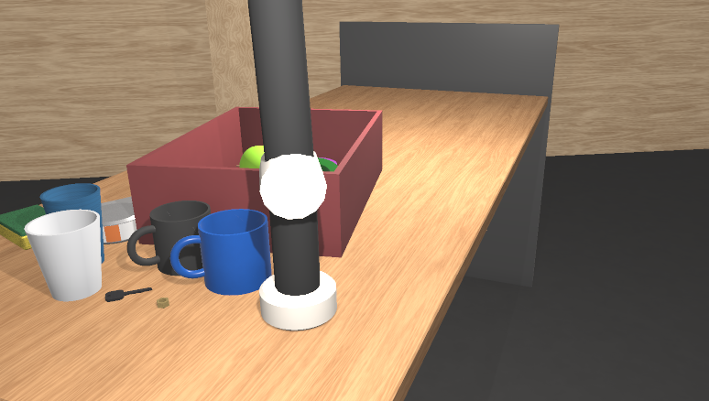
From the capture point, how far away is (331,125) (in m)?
1.125

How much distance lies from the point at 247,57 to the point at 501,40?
87.5 centimetres

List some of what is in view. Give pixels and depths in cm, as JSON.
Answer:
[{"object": "cup", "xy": [68, 252], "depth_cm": 65.7}, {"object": "key", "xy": [122, 294], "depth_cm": 69.2}, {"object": "mug", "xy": [230, 253], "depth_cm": 67.0}]

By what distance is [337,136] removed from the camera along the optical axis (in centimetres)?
113.0

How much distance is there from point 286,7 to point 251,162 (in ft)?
1.666

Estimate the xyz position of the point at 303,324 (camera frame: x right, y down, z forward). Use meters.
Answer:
(-0.054, 0.132, 0.611)

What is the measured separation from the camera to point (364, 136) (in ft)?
3.001

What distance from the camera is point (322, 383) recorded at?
53.6cm

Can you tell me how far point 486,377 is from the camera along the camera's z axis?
161.9cm

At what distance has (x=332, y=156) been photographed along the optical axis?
1146 millimetres

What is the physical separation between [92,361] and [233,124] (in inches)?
24.88

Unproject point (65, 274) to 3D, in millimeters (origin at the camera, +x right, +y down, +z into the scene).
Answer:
(-335, 85, 668)

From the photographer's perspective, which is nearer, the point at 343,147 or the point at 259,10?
the point at 259,10

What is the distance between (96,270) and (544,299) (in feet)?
5.448

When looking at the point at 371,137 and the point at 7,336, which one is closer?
the point at 7,336

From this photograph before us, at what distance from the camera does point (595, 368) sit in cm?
164.6

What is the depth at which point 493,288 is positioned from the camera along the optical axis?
2.085m

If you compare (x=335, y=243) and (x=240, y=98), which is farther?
(x=240, y=98)
